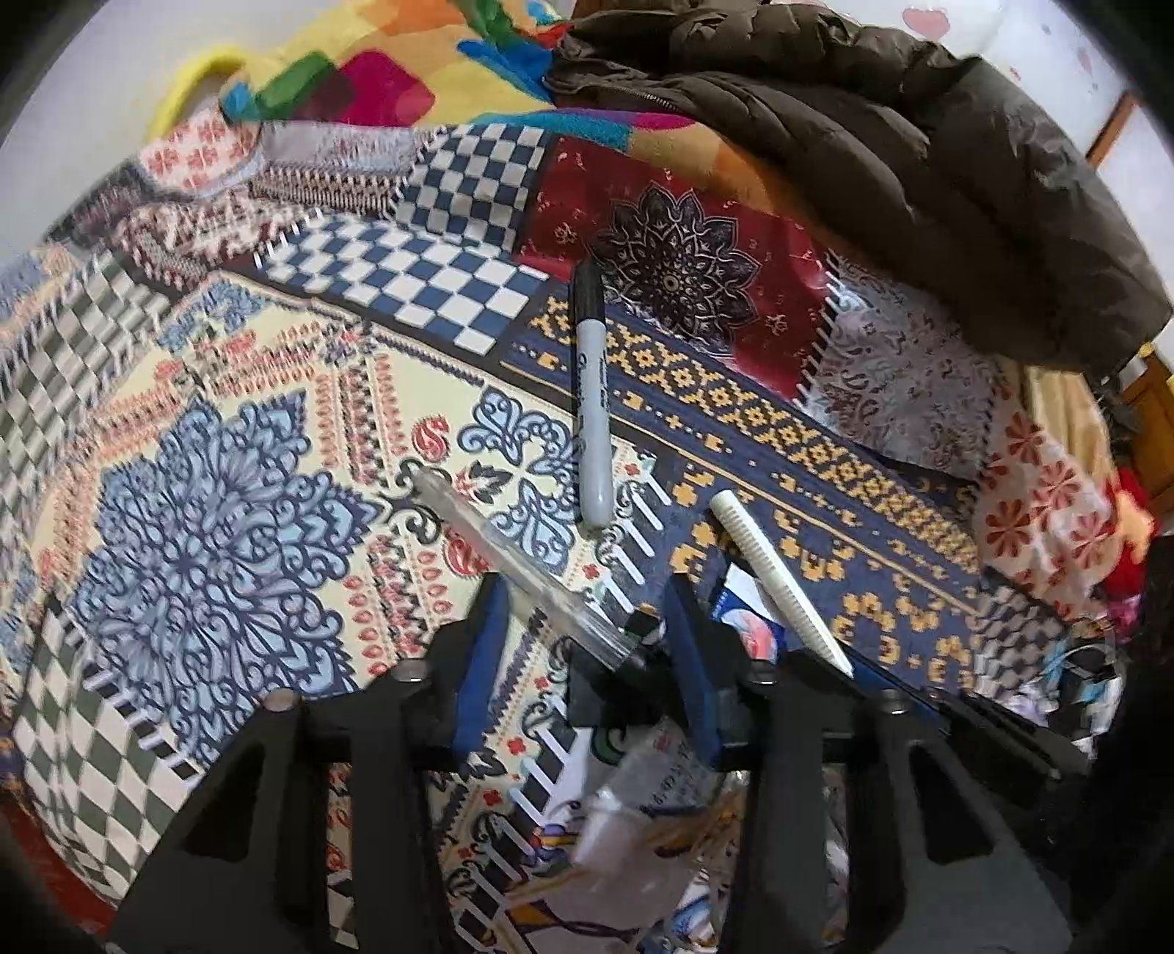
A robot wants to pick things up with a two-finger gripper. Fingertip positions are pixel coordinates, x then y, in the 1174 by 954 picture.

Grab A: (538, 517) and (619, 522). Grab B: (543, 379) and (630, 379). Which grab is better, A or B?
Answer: B

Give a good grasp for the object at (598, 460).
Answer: [[545, 362], [625, 374]]

